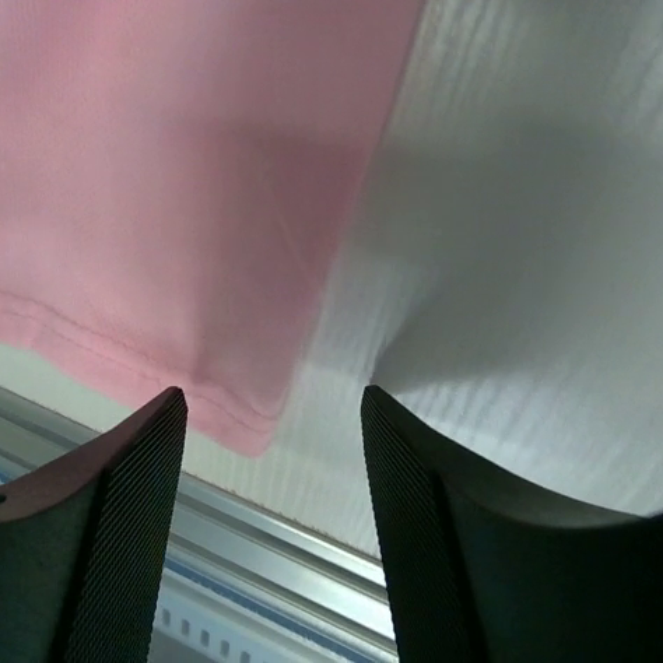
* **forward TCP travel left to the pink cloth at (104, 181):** 4cm
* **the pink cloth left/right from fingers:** Left: 4cm
